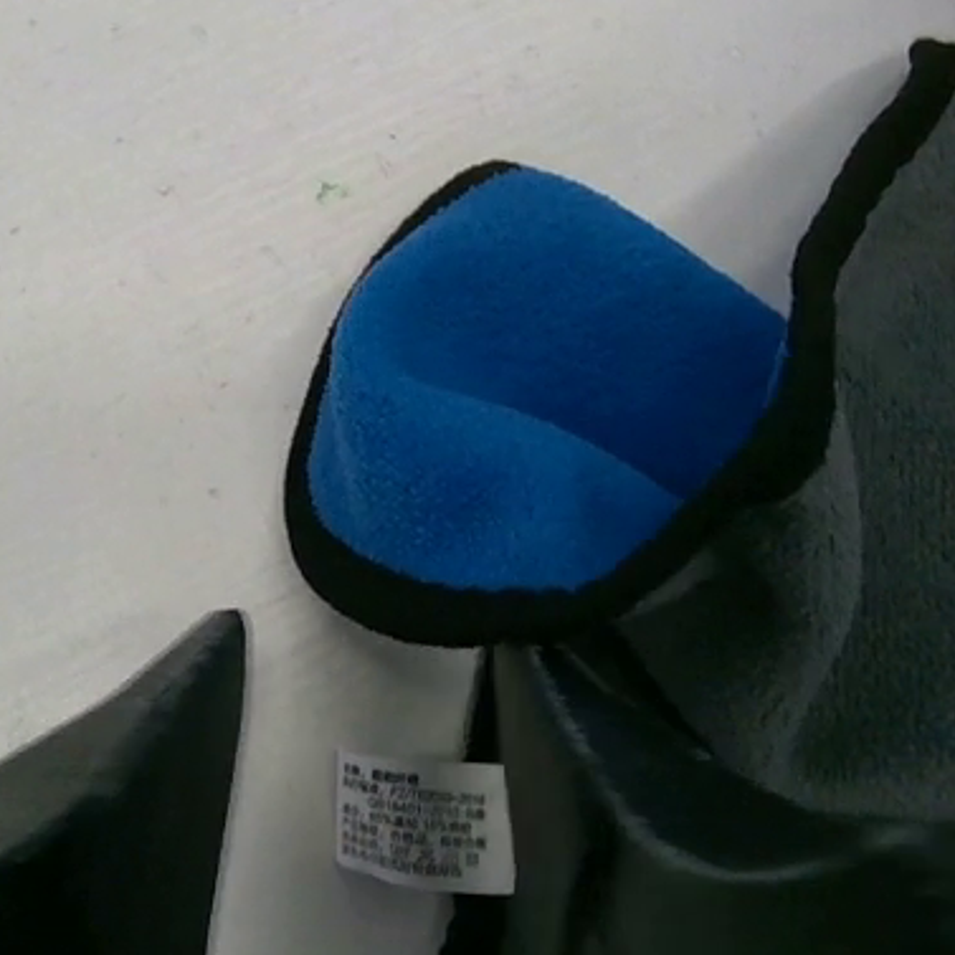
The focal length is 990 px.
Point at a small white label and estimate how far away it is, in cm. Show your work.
Location: (421, 824)
Opposite edges: (419, 887), (431, 761)
Size in pixels = sqrt((431 - 419)^2 + (887 - 761)^2) = 127 px
Physical size: about 2.1 cm
Depth = focal length * physical size / size in pixels = 990 * 2.1 / 127 = 16.4 cm
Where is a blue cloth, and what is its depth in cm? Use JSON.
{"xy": [545, 371], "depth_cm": 15.3}
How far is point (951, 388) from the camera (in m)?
0.191
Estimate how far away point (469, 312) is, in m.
0.150
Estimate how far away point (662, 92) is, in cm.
21.1
